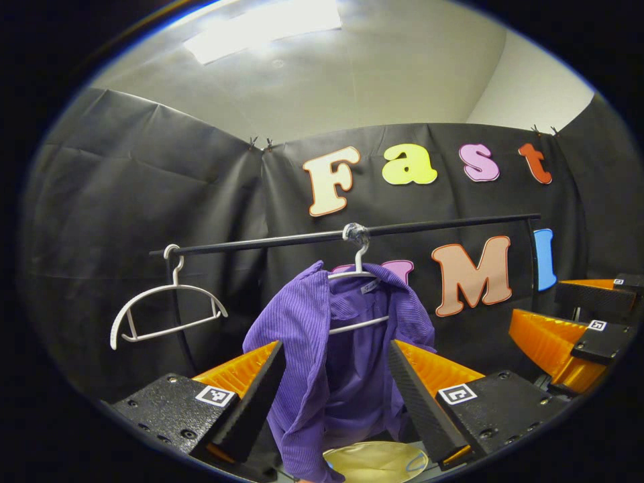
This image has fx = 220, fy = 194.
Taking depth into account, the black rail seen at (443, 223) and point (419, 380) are 320 mm apart.
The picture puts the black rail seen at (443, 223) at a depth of 329 mm.
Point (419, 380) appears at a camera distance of 79 mm.
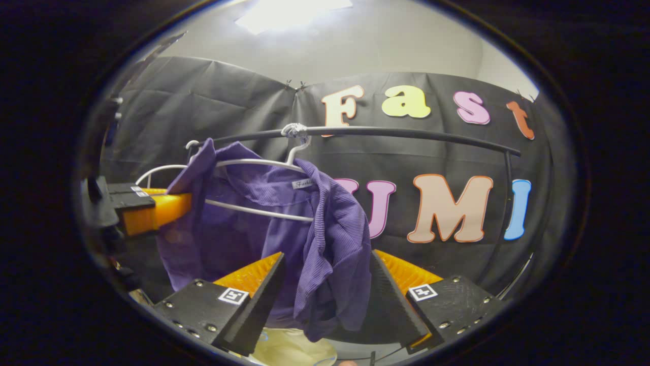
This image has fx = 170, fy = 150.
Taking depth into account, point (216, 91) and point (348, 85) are 794 mm apart.
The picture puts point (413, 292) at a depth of 62 mm.
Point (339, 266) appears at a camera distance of 246 mm.
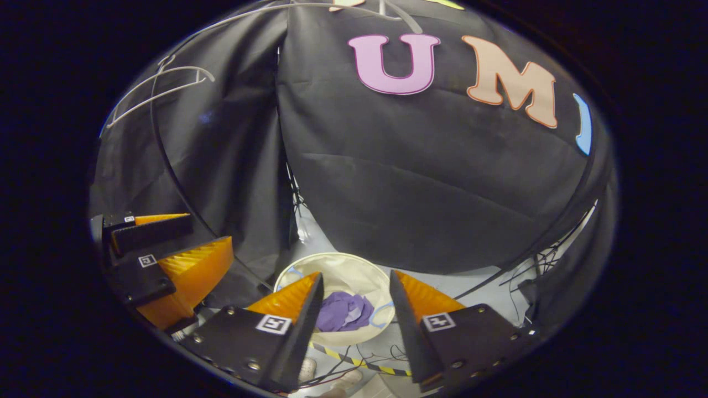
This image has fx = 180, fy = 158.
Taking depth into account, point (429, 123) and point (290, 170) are 577 mm apart.
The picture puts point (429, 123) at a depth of 432 mm.
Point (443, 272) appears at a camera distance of 773 mm.
